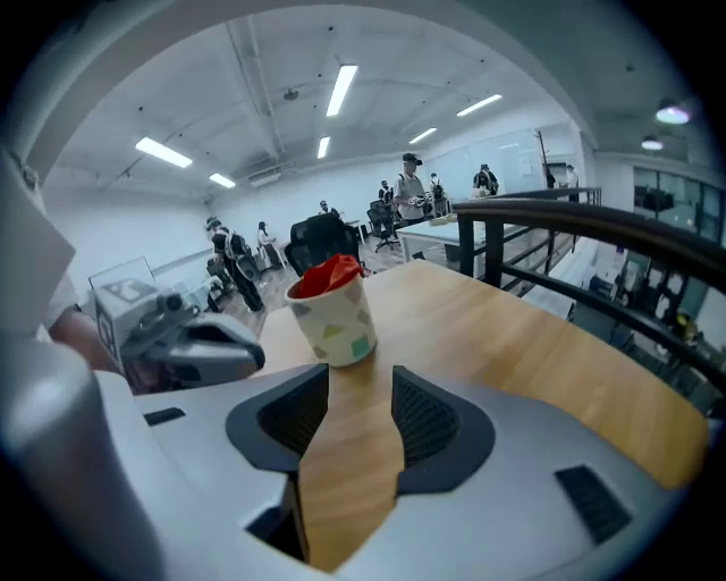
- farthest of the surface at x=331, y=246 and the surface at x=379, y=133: The surface at x=379, y=133.
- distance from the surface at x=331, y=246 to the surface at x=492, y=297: 0.98 m.
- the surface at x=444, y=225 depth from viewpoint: 1.48 m.
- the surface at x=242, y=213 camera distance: 4.59 m.
